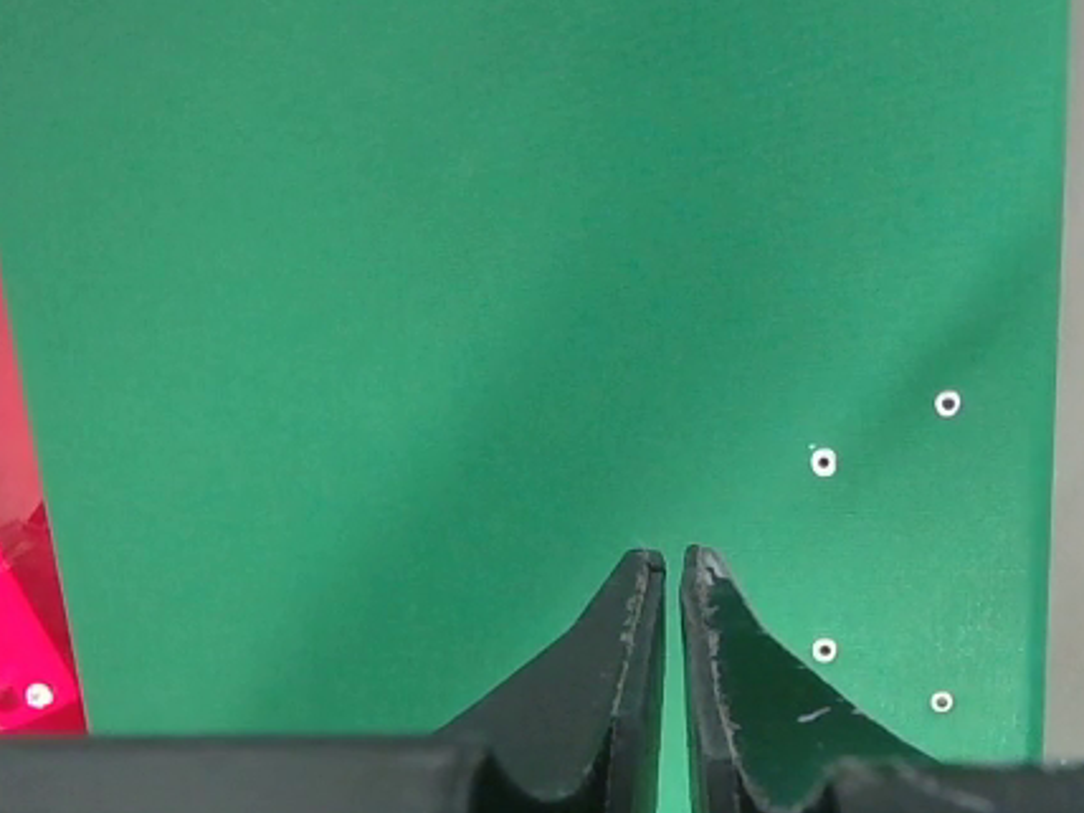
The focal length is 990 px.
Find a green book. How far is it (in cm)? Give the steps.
Pixel: (444, 277)
Edges: (16, 333), (1054, 333)
Span in the image = 1054 - 16 = 1038 px
Physical span: about 27.7 cm
Distance = focal length * physical span / span in the image = 990 * 27.7 / 1038 = 26.4 cm
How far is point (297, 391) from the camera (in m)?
0.269
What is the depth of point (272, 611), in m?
0.286
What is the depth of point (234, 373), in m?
0.269
